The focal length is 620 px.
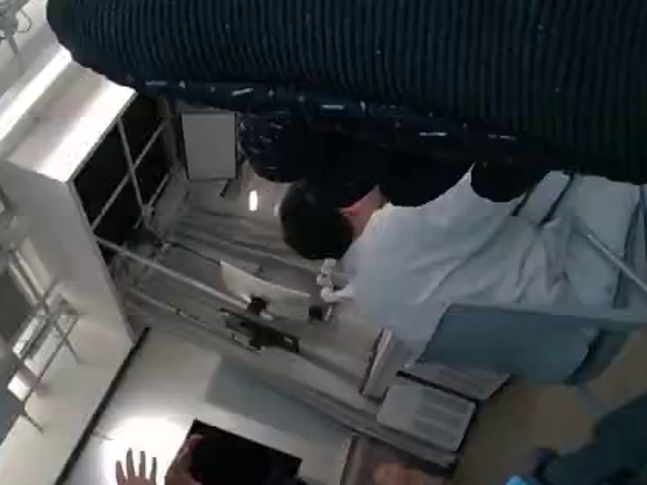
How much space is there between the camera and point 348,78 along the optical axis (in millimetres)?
92

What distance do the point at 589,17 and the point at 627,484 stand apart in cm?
22.8

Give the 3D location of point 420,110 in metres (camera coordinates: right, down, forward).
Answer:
(0.014, -0.019, 0.090)

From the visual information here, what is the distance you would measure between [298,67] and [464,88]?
24mm

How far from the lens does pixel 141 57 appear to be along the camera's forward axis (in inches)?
3.84

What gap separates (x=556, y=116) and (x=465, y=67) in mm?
14

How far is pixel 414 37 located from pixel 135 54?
43 mm

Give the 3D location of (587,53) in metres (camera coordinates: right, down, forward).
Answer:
(0.035, -0.025, 0.082)

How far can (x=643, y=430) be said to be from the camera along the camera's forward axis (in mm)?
252

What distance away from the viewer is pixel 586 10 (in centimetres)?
8.0

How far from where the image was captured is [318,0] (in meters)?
0.090

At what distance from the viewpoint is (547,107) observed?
86 mm

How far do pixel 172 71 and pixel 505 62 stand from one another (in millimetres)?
50

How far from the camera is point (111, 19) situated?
0.318 ft

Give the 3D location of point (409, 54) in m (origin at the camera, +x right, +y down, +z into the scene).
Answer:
(0.012, -0.026, 0.088)

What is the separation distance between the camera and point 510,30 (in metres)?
0.085

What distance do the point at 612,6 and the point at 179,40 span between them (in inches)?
2.39

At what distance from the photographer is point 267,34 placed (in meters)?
0.092
